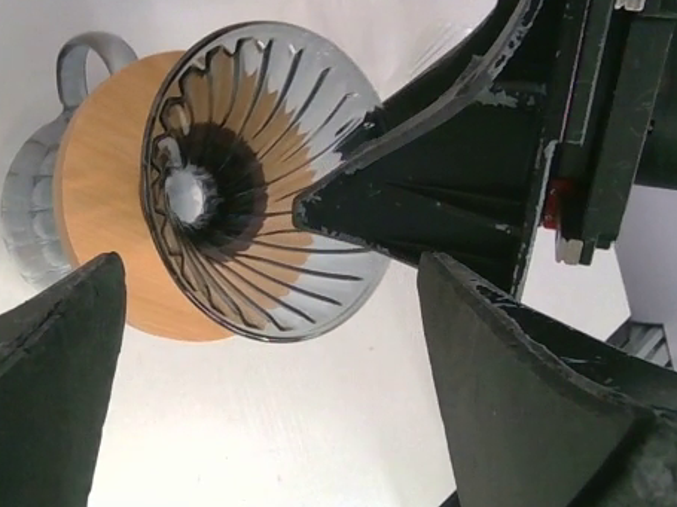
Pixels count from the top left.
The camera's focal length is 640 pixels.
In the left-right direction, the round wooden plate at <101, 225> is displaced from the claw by 6.3 cm left.
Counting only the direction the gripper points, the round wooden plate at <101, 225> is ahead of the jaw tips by 5.9 cm.
